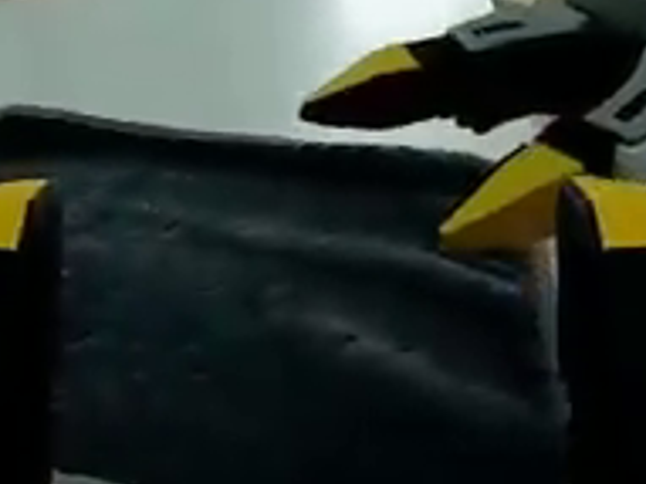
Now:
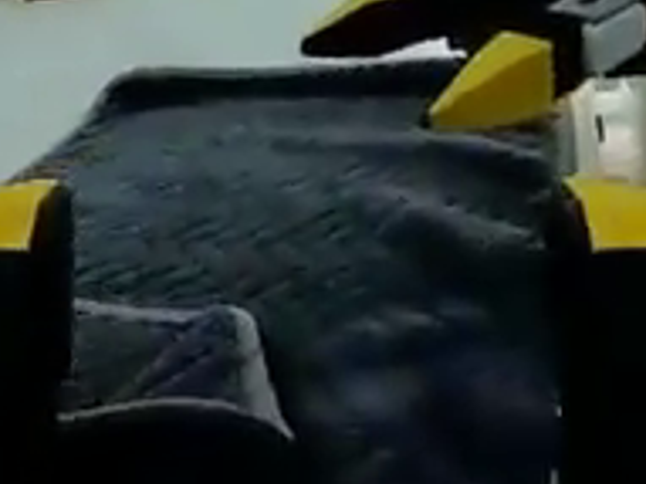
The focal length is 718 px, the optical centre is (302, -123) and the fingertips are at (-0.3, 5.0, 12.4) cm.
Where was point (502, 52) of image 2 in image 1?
[527, 169]
